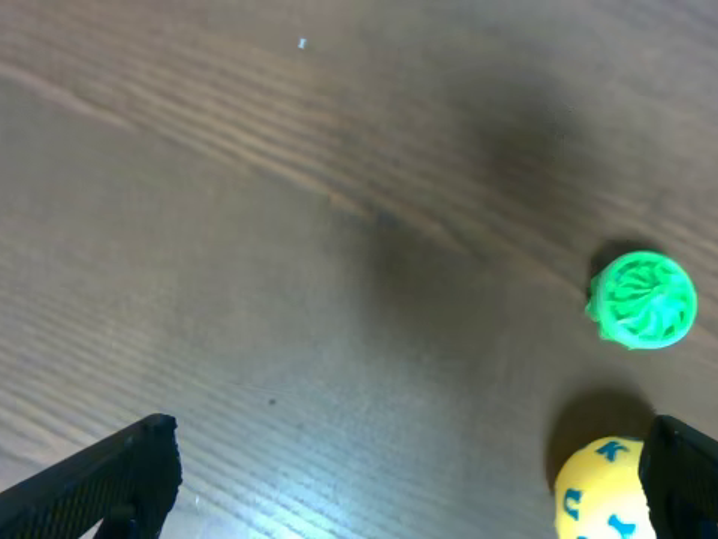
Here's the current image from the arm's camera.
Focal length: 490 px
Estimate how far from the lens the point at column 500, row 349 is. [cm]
Approx. 26.5 cm
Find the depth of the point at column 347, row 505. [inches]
Approx. 10.0 in
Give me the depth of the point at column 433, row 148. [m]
Approx. 0.294 m
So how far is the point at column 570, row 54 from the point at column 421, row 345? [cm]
Approx. 21.0 cm
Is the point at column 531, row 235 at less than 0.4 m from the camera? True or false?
True
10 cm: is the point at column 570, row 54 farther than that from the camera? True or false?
True
